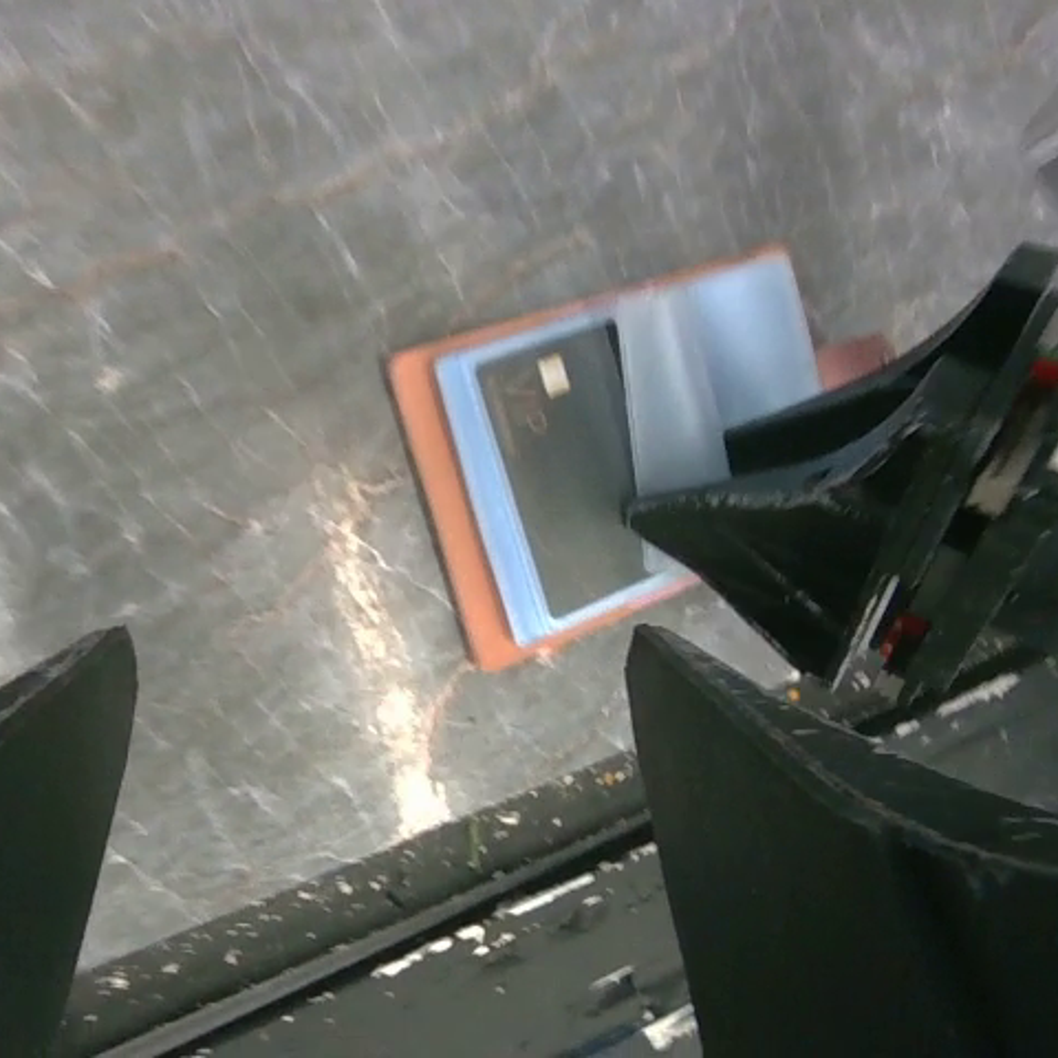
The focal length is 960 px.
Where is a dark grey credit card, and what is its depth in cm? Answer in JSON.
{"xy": [554, 384], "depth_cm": 31.0}
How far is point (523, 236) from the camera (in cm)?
31.0
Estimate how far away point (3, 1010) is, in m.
0.10
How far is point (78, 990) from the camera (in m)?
0.27
